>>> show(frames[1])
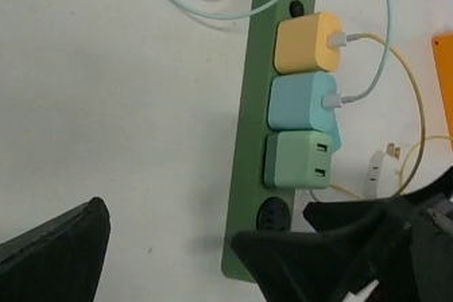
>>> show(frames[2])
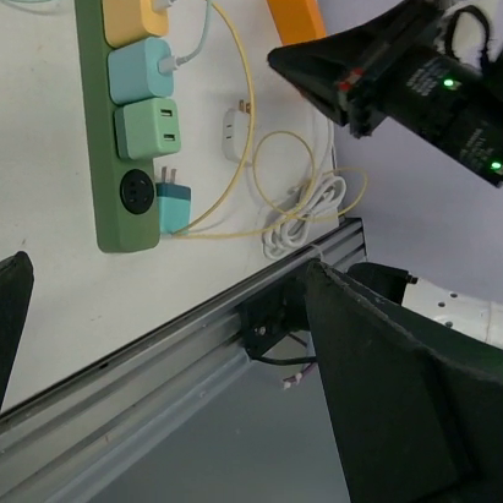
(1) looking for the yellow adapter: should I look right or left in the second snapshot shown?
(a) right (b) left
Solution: b
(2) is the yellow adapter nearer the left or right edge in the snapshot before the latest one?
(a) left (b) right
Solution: b
